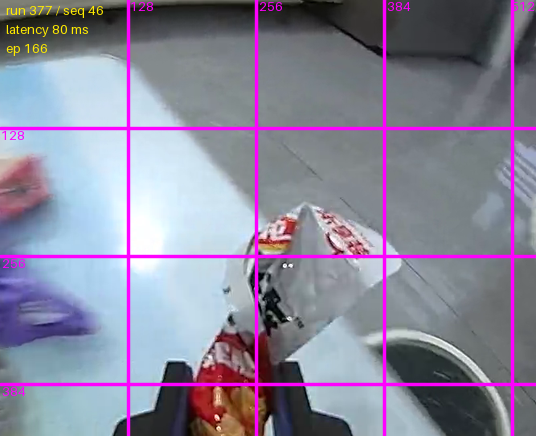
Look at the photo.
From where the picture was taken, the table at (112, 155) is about 36 cm away.
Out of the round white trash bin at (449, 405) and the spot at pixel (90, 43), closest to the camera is the round white trash bin at (449, 405).
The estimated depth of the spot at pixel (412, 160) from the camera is 150 cm.
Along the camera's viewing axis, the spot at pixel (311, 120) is 149 cm out.
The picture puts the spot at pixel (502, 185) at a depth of 159 cm.
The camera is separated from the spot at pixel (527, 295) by 118 cm.
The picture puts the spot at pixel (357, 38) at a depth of 219 cm.
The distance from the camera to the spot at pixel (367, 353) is 29 cm.
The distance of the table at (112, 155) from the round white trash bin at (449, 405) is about 52 cm.
